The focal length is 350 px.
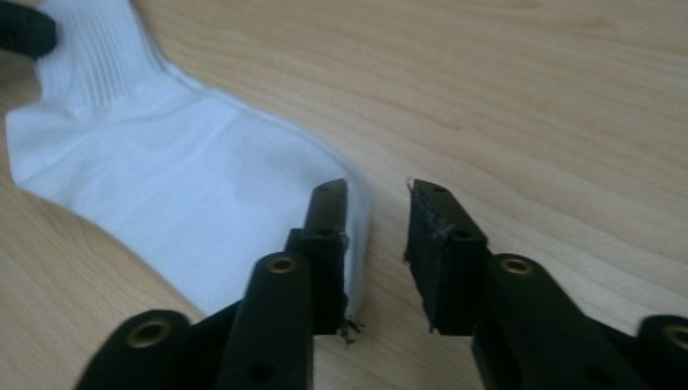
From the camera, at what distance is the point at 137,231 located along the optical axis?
0.163m

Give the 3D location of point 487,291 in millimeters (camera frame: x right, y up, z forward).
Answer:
(28, -19, 68)

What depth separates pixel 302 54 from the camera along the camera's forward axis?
0.200 metres

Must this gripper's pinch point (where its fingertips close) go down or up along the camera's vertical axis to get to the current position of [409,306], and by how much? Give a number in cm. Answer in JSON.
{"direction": "down", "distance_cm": 3.7}

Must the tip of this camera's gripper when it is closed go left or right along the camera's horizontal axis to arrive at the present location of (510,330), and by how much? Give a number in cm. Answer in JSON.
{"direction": "right", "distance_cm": 1.8}

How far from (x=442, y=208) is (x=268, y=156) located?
104 millimetres

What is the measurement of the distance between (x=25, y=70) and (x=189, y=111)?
13.0 centimetres

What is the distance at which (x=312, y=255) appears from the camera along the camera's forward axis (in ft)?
0.249

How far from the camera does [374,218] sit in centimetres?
15.4

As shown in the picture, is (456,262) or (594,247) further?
(594,247)

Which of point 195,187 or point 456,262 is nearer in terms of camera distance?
point 456,262

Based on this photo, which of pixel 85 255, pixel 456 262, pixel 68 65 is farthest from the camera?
pixel 68 65

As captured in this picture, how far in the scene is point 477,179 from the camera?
6.15 inches

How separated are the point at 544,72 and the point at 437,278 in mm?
150

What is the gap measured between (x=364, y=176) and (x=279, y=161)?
0.132ft

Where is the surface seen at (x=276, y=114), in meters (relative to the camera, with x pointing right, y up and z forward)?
(-0.035, 0.042, 0.183)

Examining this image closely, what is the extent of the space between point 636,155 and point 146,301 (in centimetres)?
22.1

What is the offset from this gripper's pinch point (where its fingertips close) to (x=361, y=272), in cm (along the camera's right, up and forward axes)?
(-0.2, -2.5, 3.2)

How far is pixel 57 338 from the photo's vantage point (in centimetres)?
14.9

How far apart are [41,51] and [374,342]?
0.253m

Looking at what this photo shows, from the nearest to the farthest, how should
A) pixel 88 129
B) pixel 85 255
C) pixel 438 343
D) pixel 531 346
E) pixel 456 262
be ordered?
pixel 531 346, pixel 456 262, pixel 438 343, pixel 85 255, pixel 88 129

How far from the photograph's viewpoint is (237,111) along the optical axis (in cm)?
18.4

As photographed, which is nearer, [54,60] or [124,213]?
[124,213]

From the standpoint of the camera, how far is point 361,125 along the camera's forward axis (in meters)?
0.175

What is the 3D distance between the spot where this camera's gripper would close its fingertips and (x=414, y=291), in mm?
46

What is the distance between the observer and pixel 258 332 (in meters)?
0.054

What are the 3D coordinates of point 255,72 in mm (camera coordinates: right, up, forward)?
(-49, 69, 198)
